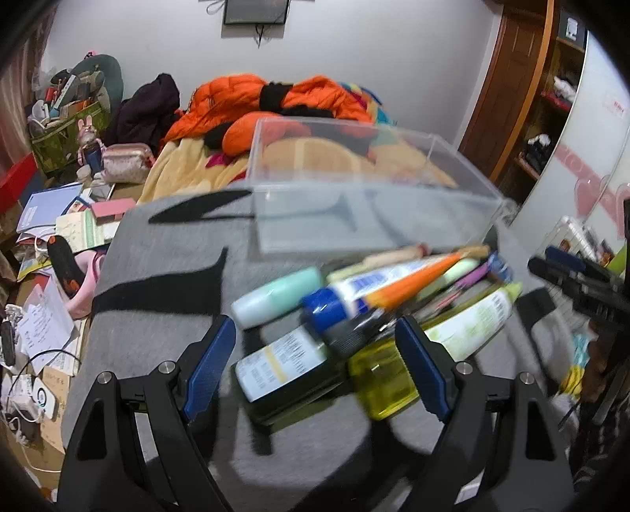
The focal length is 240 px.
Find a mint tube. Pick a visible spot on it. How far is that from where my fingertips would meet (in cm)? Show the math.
Where the fingertips would meet: pixel (315, 317), depth ≈ 13.1 cm
Mint tube: pixel (276, 295), depth ≈ 17.2 cm
Forward = object depth - fingertip depth = 17.2 - 13.1 = 4.1 cm
Right of the fingertips ≈ -2.8 cm
Down from the fingertips ≈ -0.5 cm
Straight-line distance = sqrt(forward^2 + right^2 + down^2) = sqrt(4.1^2 + (-2.8)^2 + (-0.5)^2) = 5.0 cm
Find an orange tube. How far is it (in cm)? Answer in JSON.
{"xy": [410, 280], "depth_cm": 16.3}
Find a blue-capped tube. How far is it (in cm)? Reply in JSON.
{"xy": [327, 307], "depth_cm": 14.7}
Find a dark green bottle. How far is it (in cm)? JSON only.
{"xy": [284, 366], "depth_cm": 10.9}
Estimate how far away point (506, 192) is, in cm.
126.2
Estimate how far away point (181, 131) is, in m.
0.59
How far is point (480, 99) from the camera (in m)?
1.57
